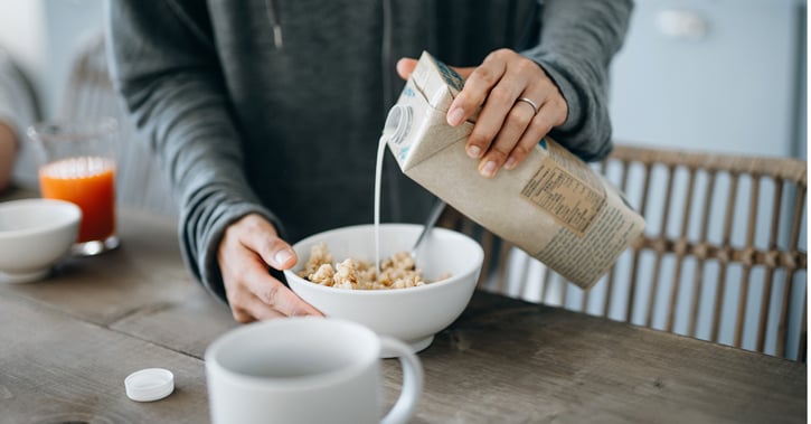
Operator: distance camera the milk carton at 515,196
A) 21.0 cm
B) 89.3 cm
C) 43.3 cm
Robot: B)
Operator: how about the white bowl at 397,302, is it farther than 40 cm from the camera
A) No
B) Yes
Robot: B)
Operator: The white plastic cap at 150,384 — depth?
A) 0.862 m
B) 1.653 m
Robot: A)
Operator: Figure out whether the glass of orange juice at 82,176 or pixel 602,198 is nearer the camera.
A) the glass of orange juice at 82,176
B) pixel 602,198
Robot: B)
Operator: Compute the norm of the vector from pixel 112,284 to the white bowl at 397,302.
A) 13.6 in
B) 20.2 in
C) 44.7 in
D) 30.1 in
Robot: A)
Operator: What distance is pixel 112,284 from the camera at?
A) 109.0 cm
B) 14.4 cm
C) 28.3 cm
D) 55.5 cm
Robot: A)
